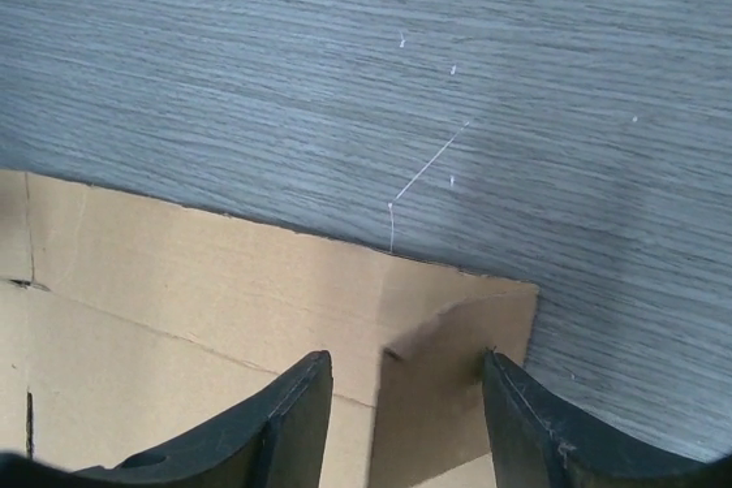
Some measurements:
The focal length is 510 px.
claw tip to the cardboard at (160, 311) distance (millimeters): 137
